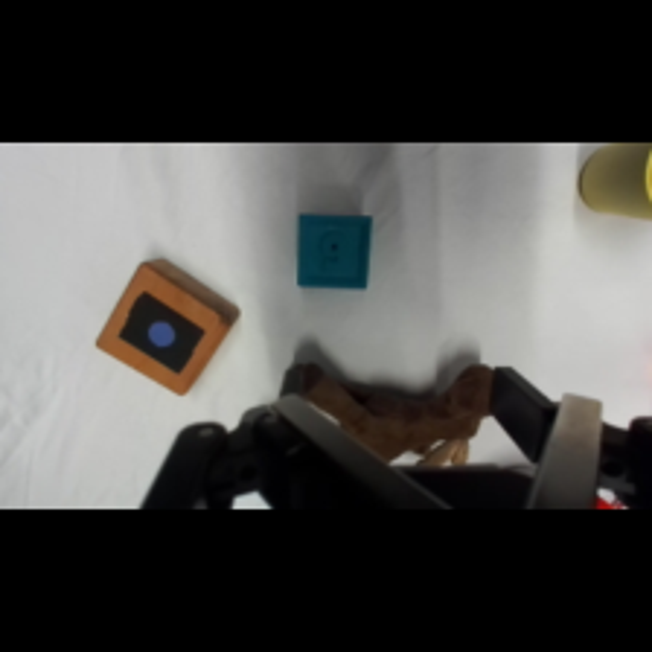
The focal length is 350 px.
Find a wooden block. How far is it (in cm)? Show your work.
Pixel: (167, 324)
Endpoints: (122, 297), (212, 357)
Apparent span = sqrt((212 - 122)^2 + (357 - 297)^2) = 108 px
True span: about 8.9 cm
Depth = focal length * true span / apparent span = 350 * 8.9 / 108 = 28.8 cm
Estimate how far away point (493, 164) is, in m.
0.309
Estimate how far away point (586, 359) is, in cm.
35.6
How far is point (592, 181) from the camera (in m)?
0.297
